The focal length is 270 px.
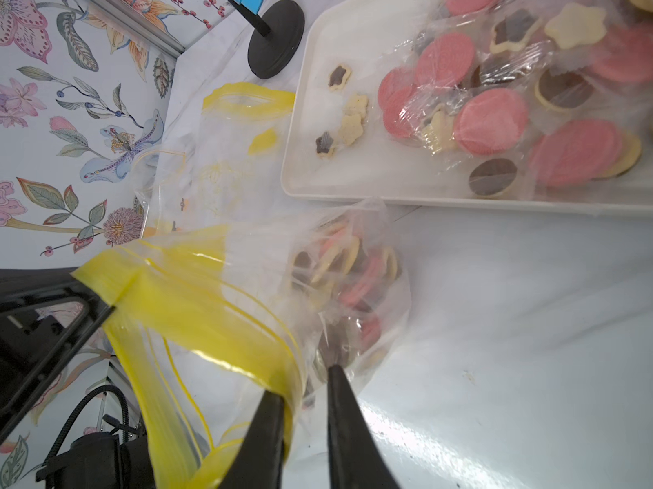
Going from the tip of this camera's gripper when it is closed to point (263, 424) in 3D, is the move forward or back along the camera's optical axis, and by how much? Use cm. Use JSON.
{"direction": "back", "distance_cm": 2.6}

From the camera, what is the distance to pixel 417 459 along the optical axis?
23.5cm

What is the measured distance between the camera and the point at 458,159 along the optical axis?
236mm

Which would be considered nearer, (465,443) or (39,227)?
(465,443)

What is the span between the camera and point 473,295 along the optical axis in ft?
0.749

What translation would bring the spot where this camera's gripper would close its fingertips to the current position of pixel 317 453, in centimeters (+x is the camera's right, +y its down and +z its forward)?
(-0.3, 15.1, 19.0)

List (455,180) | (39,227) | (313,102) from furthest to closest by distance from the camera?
(39,227)
(313,102)
(455,180)

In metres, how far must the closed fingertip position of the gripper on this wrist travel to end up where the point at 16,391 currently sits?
0.121

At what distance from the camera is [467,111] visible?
0.216 metres

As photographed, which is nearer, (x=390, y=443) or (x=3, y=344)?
(x=3, y=344)

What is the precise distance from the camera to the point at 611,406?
0.600ft

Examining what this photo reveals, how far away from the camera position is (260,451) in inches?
2.51

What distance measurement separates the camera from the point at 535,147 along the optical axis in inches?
7.80

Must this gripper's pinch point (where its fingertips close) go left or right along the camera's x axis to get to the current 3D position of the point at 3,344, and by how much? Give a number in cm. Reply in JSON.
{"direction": "left", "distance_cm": 13.3}

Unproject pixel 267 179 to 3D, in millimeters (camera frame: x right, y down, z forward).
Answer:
(-87, -89, 385)

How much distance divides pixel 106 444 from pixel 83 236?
0.418 meters

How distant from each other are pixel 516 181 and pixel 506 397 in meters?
0.142

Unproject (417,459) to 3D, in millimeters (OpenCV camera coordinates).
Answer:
(72, 162, 235)

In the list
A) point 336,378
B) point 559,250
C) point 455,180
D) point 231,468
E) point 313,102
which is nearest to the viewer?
point 231,468

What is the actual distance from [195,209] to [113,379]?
1.408ft

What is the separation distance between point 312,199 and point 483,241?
0.179m

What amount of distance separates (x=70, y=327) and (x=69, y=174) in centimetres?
62.8

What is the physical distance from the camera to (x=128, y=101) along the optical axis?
60.7 centimetres

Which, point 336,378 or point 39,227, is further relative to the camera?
point 39,227

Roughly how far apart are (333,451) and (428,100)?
0.246 meters

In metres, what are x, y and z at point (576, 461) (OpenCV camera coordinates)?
(0.152, 0.124, 0.188)

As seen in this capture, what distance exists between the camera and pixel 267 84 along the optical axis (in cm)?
41.7
